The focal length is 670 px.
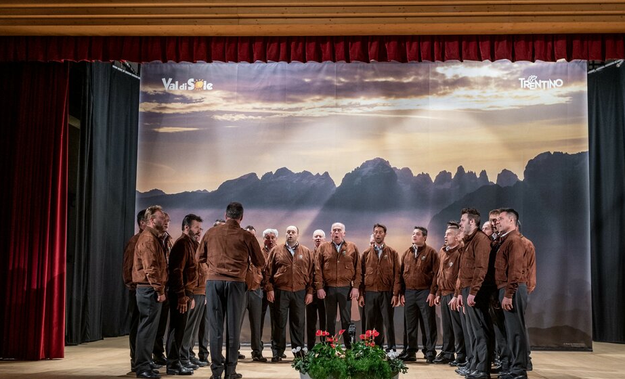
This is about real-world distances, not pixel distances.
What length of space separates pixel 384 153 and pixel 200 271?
3.62 meters

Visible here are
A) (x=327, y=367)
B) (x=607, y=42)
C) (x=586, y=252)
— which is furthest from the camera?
(x=586, y=252)

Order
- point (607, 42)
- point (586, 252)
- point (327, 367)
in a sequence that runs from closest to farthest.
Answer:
1. point (327, 367)
2. point (607, 42)
3. point (586, 252)

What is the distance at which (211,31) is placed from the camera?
24.5 feet

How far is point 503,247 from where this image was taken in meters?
6.08

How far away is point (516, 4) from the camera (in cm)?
684

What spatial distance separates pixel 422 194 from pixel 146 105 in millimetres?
4159

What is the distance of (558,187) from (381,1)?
3.99 meters

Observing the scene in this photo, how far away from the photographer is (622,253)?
9573 millimetres

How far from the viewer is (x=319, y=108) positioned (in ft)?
31.9

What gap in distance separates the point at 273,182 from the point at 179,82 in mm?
1980

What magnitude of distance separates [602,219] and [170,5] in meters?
6.81

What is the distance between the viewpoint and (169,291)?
261 inches

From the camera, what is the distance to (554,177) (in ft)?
30.1

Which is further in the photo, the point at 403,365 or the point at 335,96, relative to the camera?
the point at 335,96

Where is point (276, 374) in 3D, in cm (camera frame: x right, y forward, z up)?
(-34, 641, -177)

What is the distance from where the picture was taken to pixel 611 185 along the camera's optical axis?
983 centimetres

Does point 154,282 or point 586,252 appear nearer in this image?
point 154,282

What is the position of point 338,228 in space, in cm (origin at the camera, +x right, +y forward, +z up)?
(33, 830, -48)

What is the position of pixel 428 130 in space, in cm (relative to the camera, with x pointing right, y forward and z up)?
(165, 955, 83)

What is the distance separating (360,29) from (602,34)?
2.61m

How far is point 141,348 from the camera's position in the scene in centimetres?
599

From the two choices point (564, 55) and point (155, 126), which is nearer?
point (564, 55)
